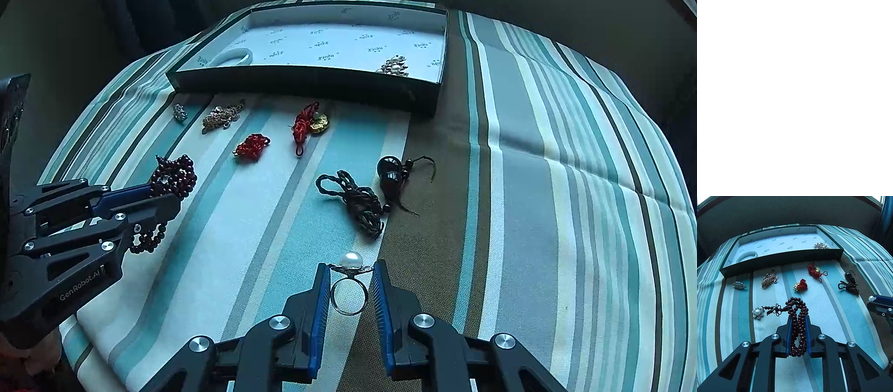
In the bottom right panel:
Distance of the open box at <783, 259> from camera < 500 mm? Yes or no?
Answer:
yes
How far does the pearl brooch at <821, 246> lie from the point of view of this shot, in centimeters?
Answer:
24.6
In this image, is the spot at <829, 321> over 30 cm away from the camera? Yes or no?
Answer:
no
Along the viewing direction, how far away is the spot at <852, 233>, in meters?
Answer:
0.457
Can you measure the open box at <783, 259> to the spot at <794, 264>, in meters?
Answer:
0.029
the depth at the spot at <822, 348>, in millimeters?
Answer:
66
